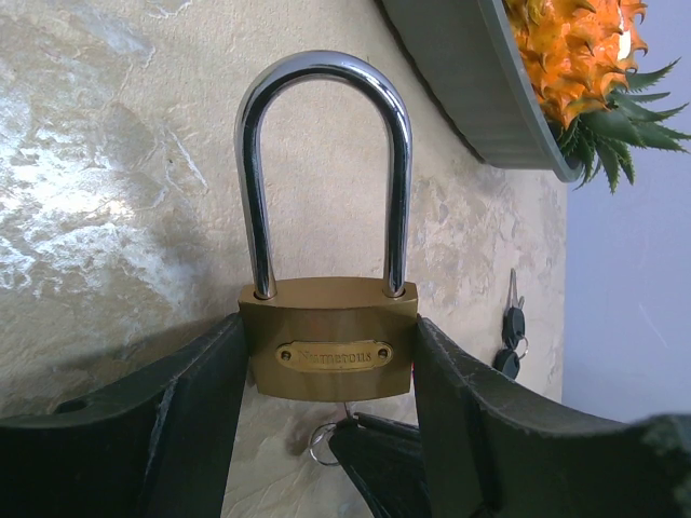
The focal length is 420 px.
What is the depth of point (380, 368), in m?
0.142
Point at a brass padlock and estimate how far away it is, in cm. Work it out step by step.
Position in the image: (329, 339)
Endpoints: (247, 227), (408, 224)
Size in pixels = sqrt((408 - 247)^2 + (227 - 224)^2) = 161 px
Actual size: about 4.7 cm
Distance = focal length * actual size / size in pixels = 420 * 4.7 / 161 = 12.3 cm
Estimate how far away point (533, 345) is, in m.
0.446
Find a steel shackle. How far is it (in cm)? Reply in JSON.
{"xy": [300, 67], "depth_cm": 9.9}
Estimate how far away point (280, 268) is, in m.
0.169
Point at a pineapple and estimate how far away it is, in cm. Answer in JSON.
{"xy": [579, 45], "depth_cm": 21.2}
